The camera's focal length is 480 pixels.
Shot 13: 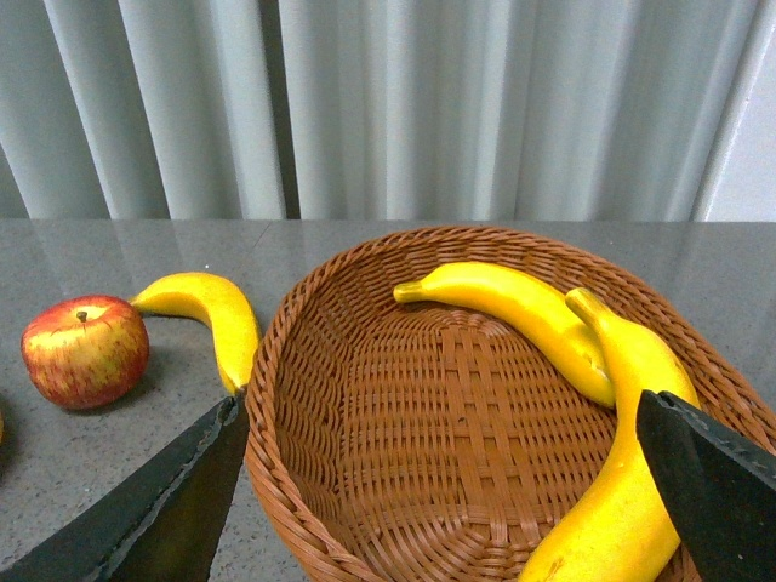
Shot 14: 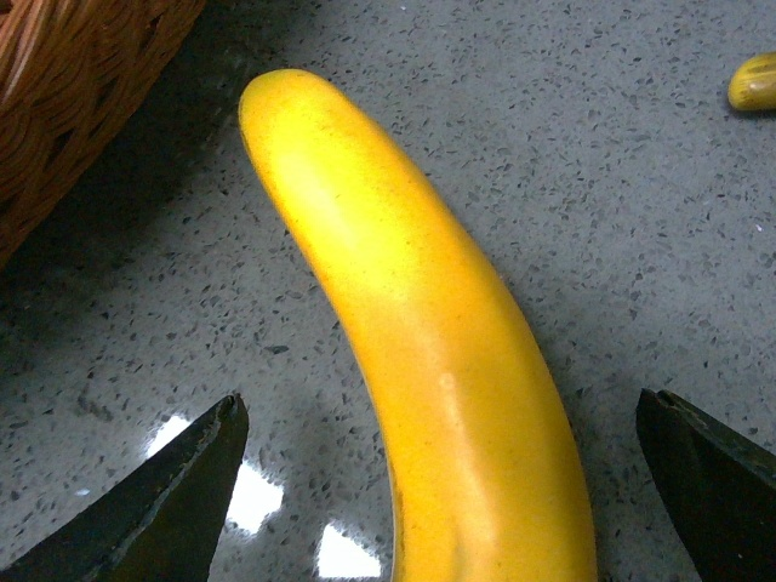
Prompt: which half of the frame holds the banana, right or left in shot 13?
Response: left

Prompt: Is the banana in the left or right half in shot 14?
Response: right

